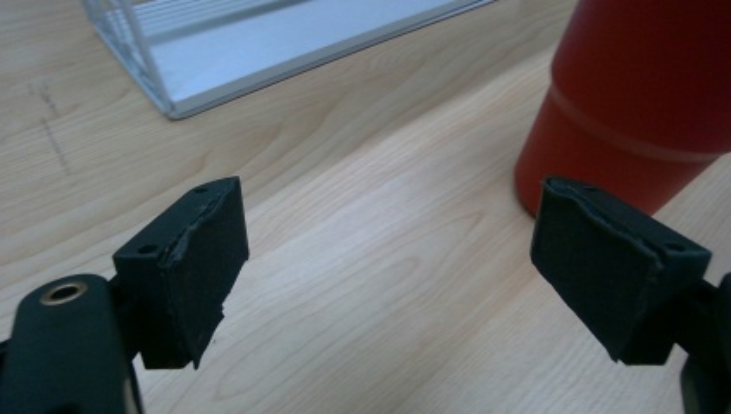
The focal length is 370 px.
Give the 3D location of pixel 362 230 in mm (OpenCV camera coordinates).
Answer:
(0, 13, 199)

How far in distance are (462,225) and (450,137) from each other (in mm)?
74

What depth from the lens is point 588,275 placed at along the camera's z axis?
82 mm

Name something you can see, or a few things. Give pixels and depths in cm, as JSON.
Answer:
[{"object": "cup", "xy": [640, 95], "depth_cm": 13.5}]

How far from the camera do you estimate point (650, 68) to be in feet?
0.424

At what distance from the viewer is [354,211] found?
0.207m

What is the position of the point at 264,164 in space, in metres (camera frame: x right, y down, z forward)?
(-0.060, -0.025, 0.227)

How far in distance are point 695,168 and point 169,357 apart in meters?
0.197

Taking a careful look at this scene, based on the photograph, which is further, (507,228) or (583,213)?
(507,228)

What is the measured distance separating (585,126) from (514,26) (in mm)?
255

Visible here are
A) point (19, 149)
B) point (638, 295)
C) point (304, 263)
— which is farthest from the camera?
point (19, 149)

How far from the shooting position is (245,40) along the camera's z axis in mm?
296

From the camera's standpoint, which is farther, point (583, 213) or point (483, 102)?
point (483, 102)

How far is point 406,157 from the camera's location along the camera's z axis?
0.236 metres

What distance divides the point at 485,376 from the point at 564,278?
8.4cm

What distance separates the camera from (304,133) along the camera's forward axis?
0.247 meters

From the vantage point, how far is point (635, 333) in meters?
0.072

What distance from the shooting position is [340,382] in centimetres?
15.1
